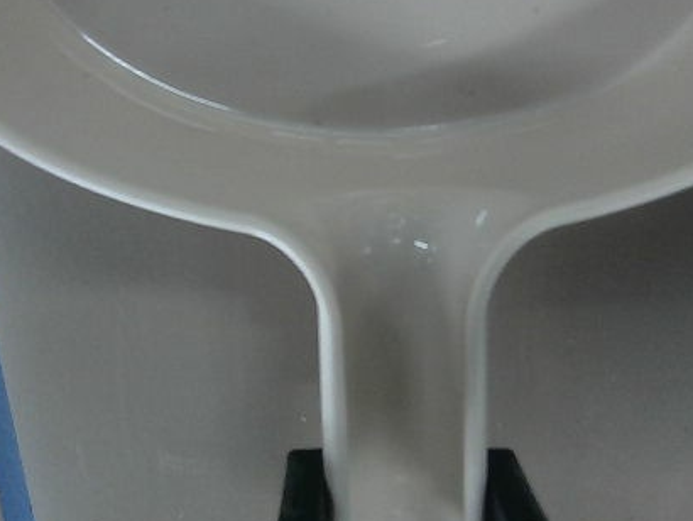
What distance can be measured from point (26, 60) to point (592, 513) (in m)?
0.196

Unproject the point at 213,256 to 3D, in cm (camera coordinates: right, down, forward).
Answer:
(-3.6, -0.1, 21.4)

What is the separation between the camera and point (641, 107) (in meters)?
0.173

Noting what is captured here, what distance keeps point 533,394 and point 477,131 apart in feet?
0.259

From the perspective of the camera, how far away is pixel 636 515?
235 millimetres

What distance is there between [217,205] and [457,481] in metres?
0.070

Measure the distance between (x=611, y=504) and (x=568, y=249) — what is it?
0.082m

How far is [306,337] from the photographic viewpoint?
22.0 cm

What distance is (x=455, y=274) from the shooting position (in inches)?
5.88

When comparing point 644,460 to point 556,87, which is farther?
point 644,460

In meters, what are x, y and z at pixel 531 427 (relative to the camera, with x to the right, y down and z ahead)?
(0.054, 0.048, 0.227)

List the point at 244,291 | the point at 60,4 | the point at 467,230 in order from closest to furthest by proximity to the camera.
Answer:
the point at 467,230 < the point at 60,4 < the point at 244,291

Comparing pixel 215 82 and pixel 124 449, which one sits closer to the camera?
pixel 215 82

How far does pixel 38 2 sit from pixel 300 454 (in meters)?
0.120

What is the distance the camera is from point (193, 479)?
0.234 m

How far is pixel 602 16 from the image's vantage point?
18.9 cm

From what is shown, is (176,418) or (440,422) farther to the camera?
(176,418)

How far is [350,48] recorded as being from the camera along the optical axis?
0.633ft

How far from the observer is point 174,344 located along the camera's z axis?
8.73 inches

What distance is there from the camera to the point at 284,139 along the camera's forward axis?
197 mm

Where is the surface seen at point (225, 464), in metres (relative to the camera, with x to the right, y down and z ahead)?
(-0.036, 0.061, 0.233)

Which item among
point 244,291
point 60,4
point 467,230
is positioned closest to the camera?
point 467,230

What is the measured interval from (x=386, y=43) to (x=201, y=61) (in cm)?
4.5
